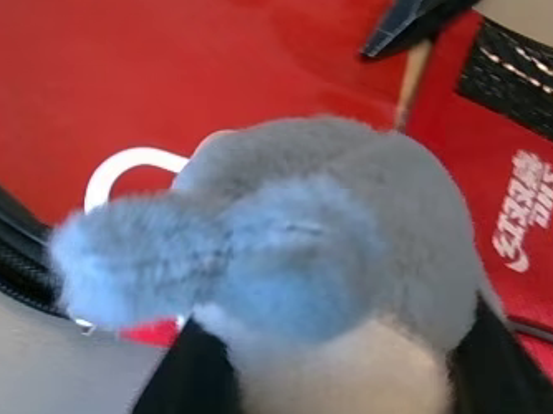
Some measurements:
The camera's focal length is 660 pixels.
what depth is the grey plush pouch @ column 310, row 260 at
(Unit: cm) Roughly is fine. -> 9 centimeters
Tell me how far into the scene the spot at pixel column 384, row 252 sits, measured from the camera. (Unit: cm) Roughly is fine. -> 9 centimeters
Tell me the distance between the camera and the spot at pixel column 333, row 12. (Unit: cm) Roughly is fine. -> 24 centimeters
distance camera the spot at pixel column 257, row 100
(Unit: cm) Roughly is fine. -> 21 centimeters
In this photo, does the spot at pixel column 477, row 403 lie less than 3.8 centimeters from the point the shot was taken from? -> no
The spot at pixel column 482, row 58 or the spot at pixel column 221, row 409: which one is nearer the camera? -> the spot at pixel column 221, row 409
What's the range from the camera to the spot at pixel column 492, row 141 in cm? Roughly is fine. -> 21 centimeters
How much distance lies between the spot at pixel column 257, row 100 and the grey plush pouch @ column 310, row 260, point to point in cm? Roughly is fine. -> 13 centimeters
